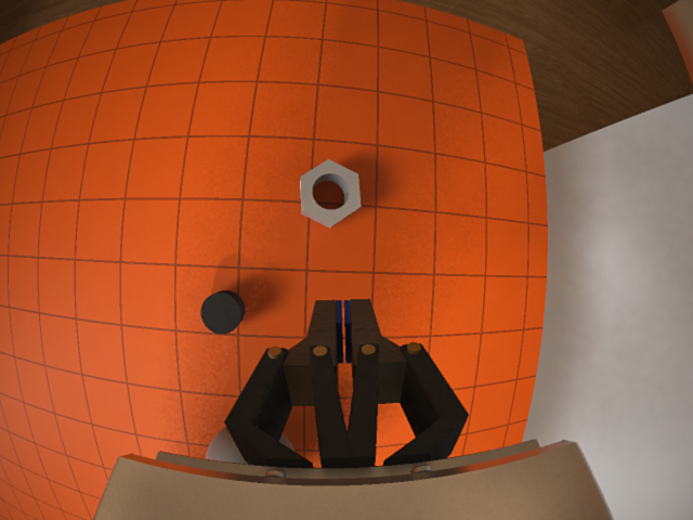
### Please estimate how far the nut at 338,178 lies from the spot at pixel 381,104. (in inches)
3.1 inches.

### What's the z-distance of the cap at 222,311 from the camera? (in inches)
7.6 inches.

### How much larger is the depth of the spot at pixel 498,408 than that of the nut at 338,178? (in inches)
1.5 inches.

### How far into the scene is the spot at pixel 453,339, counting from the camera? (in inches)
9.5 inches.

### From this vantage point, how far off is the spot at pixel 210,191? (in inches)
8.3 inches.

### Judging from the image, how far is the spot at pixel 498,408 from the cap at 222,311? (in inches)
9.9 inches.

